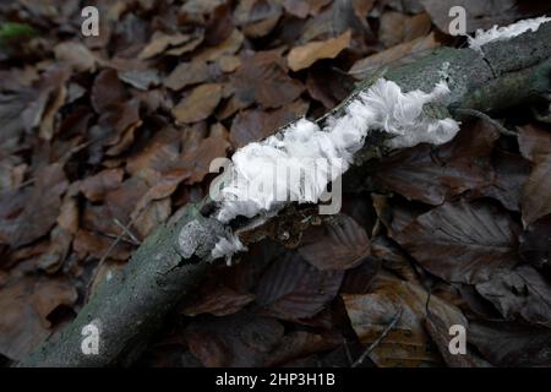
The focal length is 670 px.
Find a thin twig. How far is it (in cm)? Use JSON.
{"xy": [486, 119], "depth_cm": 38.6}
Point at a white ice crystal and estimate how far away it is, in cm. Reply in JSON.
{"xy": [326, 150], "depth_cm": 36.4}
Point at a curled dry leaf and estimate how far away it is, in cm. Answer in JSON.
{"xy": [462, 241], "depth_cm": 39.2}
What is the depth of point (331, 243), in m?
0.41
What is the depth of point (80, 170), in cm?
52.0
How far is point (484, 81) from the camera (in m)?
0.39
